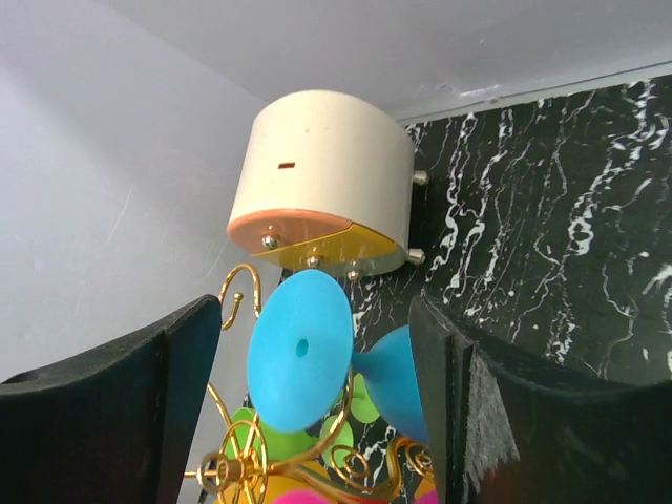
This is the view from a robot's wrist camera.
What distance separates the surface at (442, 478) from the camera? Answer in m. 0.109 meters or so.
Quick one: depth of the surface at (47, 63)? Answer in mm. It's roughly 615 millimeters from the lens.
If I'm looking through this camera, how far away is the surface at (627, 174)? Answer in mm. Approximately 427 millimeters.
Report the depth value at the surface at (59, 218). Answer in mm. It's roughly 646 millimeters from the lens.
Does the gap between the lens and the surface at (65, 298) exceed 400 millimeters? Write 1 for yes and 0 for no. 1
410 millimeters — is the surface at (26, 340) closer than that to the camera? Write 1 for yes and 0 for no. 0
